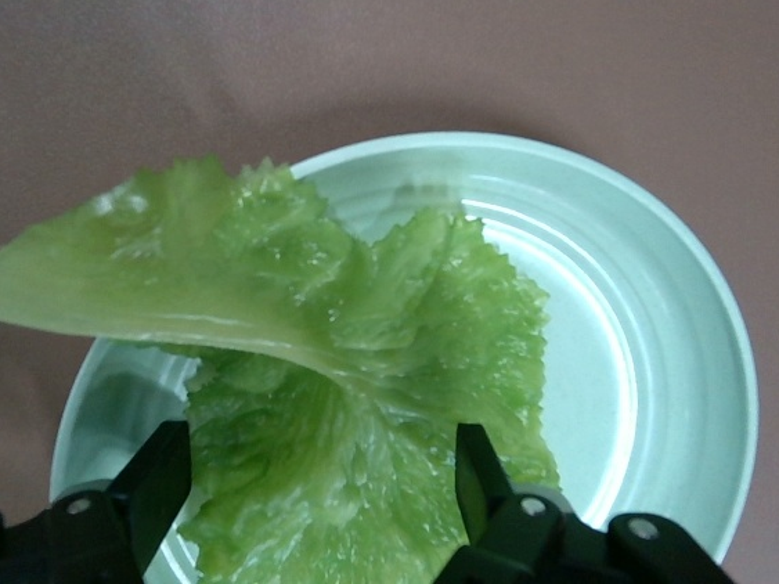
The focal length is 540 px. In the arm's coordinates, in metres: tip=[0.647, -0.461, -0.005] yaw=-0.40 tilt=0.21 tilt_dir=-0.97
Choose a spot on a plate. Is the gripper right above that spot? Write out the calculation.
Plate: pixel (651, 404)
Going straight down, the gripper lands at: (322, 460)
Error right in the image ≈ 0.103 m
Error up in the image ≈ 0.013 m
Image right, in the arm's axes = (cos(yaw), sin(yaw)) = (cos(-0.40), sin(-0.40)) = (0.921, -0.389)
Image up, in the arm's axes = (-sin(yaw), cos(yaw)) = (0.389, 0.921)
Move = error right × image right + error up × image up = 0.103 × (0.921, -0.389) + 0.013 × (0.389, 0.921) = (0.100, -0.028) m
Goal = tip + move = (0.647, -0.461) + (0.100, -0.028) = (0.747, -0.489) m
Distance to move = √(0.100² + (-0.028)²) = 0.104 m
Lined up (within 0.02 m)? 0.104 ≥ 0.02, so no
